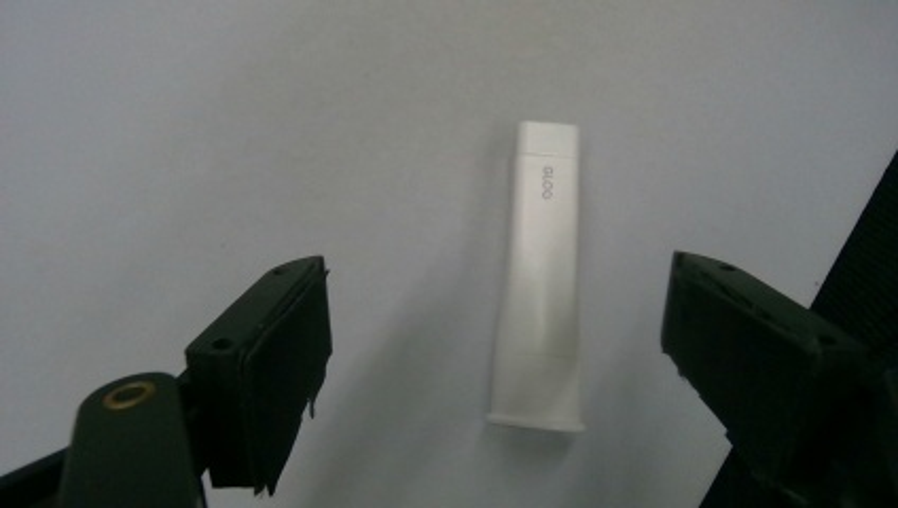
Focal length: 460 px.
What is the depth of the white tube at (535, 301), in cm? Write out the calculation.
Real size ≈ 8.8 cm
Edges: (535, 123), (535, 426)
Apparent size = 426 - 123 = 303 px
Distance = focal length * real size / apparent size = 460 * 8.8 / 303 = 13.4 cm
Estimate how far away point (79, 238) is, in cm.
15.2
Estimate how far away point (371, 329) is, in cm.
14.5
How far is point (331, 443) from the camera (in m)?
0.14
